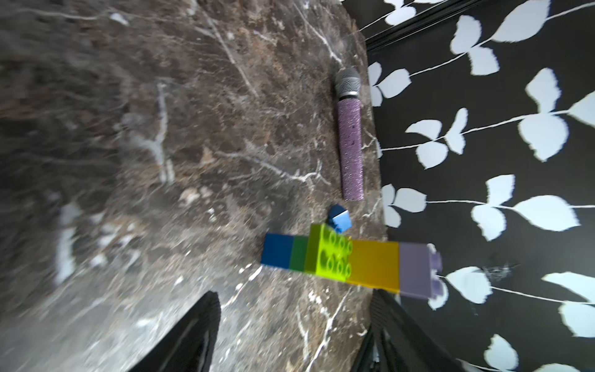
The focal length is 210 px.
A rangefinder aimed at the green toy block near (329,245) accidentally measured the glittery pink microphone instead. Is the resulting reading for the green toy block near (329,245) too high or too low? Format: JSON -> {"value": "too high"}
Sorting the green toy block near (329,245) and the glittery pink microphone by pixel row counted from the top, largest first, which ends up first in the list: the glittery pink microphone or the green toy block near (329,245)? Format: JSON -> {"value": "the green toy block"}
